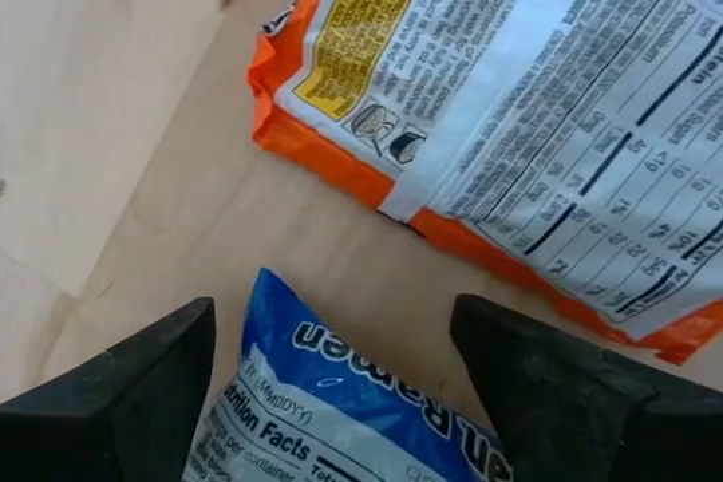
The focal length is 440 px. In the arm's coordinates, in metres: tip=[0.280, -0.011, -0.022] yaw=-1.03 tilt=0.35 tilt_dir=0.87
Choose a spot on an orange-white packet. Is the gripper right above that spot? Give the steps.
Orange-white packet: pixel (498, 121)
Spot straight below the gripper: (340, 320)
Offset right in the picture ≈ 0.030 m
Offset up in the picture ≈ 0.042 m
Picture right, in the arm's axes = (cos(yaw), sin(yaw)) = (cos(-1.03), sin(-1.03)) = (0.515, -0.857)
Picture up, in the arm's axes = (-sin(yaw), cos(yaw)) = (0.857, 0.515)
Move = offset right × picture right + offset up × picture up = 0.030 × (0.515, -0.857) + 0.042 × (0.857, 0.515) = (0.051, -0.004) m
Target = tip + move = (0.280, -0.011) + (0.051, -0.004) = (0.331, -0.015) m
Distance to move = √(0.051² + (-0.004)²) = 0.051 m
Lined up (within 0.02 m)? 0.051 ≥ 0.02, so no
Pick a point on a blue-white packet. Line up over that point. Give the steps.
Blue-white packet: pixel (324, 410)
Spot straight below the gripper: (340, 320)
Offset right in the picture ≈ -0.002 m
Offset up in the picture ≈ -0.011 m
Picture right, in the arm's axes = (cos(yaw), sin(yaw)) = (cos(-1.03), sin(-1.03)) = (0.515, -0.857)
Picture up, in the arm's axes = (-sin(yaw), cos(yaw)) = (0.857, 0.515)
Move = offset right × picture right + offset up × picture up = -0.002 × (0.515, -0.857) + (-0.011) × (0.857, 0.515) = (-0.010, -0.004) m
Target = tip + move = (0.280, -0.011) + (-0.010, -0.004) = (0.270, -0.015) m
Distance to move = √((-0.010)² + (-0.004)²) = 0.011 m
Lined up before moving (within 0.02 m)? 0.011 < 0.02, so yes
